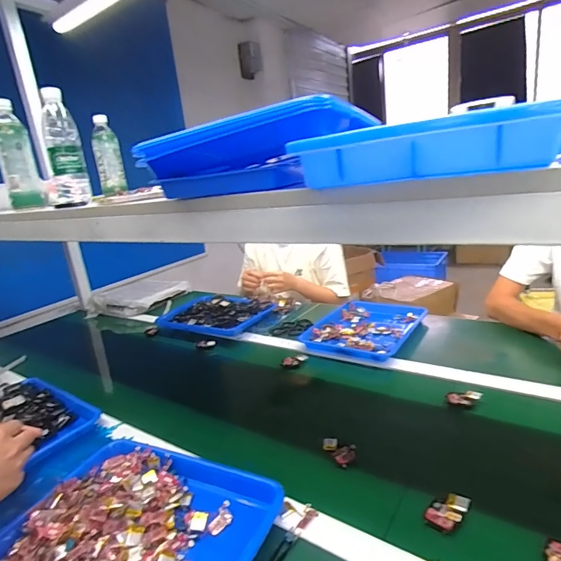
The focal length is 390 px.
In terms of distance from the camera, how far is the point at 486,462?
1.298 m

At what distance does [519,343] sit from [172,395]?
1390 mm

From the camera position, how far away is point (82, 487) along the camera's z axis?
558 mm

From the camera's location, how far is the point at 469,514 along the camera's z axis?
1.533 feet

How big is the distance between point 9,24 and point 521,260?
1601 mm

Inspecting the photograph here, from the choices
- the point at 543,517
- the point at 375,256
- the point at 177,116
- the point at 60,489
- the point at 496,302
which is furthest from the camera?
the point at 375,256

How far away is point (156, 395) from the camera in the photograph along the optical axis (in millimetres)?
1667

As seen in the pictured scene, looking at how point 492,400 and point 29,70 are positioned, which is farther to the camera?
point 29,70

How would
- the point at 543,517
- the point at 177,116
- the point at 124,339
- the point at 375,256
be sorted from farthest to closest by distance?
1. the point at 375,256
2. the point at 177,116
3. the point at 124,339
4. the point at 543,517

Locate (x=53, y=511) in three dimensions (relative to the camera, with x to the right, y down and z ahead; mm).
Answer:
(-298, 303, 508)

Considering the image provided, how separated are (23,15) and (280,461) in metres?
1.898

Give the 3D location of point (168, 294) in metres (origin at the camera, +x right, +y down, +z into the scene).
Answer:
(-0.415, 0.053, 1.440)

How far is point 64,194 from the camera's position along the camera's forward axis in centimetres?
75.3

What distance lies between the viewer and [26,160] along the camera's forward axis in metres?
0.776

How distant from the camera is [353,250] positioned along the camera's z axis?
8.461ft

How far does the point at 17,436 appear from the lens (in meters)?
0.522

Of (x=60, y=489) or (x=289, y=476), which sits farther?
(x=289, y=476)

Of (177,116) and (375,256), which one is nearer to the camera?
(177,116)

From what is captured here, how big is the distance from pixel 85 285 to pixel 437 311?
1.934m

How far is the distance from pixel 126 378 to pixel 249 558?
1297mm

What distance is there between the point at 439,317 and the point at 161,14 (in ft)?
6.873

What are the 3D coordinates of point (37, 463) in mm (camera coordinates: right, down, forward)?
(-409, 308, 651)

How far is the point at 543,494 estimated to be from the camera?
116.6 cm
